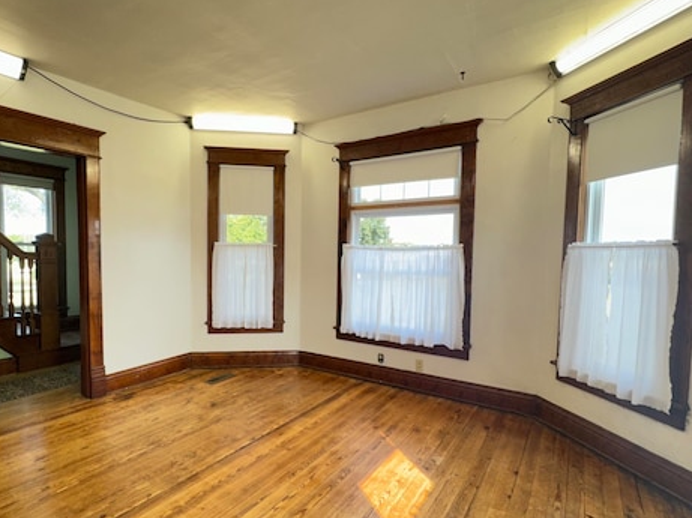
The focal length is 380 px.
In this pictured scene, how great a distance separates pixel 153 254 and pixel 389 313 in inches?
99.4

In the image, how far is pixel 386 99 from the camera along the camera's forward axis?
150 inches

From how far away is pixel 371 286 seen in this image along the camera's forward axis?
4028 millimetres

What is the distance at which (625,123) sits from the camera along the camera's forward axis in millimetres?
2747

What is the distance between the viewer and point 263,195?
437 cm

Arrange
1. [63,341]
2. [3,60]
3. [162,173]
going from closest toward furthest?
[3,60] → [162,173] → [63,341]

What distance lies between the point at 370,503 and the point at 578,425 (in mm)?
1757

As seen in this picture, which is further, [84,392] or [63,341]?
[63,341]

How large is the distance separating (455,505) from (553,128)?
283 centimetres

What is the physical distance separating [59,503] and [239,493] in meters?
0.96

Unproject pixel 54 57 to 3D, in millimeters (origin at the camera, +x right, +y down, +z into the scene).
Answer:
(-2207, -1507, 2761)

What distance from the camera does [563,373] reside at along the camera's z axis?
302 cm

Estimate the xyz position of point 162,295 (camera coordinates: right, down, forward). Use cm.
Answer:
(-199, 40, 391)

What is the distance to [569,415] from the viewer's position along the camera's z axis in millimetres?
2981

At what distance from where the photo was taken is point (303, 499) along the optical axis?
204 cm

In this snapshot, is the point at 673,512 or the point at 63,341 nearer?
the point at 673,512

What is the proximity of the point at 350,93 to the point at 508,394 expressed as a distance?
3023 millimetres

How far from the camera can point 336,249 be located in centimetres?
423

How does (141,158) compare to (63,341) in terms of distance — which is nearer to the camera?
(141,158)

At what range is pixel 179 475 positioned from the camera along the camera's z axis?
218cm

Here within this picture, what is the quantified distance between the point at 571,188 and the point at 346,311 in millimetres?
2288

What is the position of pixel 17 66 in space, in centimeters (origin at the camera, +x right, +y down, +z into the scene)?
(-251, -145, 275)

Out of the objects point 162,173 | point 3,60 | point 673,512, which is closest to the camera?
point 673,512
